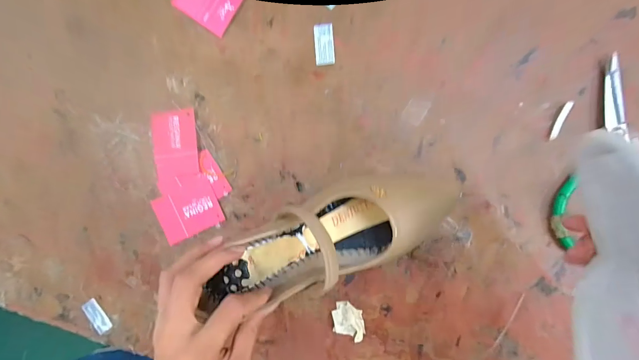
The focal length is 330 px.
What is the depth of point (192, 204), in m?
0.374
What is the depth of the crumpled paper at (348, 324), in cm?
35.5
